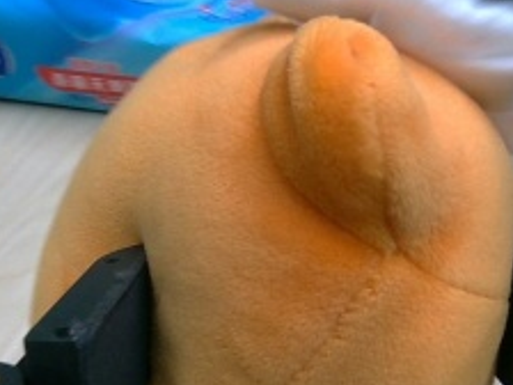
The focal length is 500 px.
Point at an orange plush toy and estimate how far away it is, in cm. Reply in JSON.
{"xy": [298, 168], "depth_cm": 7.2}
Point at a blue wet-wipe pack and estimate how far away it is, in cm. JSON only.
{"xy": [46, 35], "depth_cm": 23.6}
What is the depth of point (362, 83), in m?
0.067
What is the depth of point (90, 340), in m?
0.064
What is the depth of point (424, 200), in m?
0.072
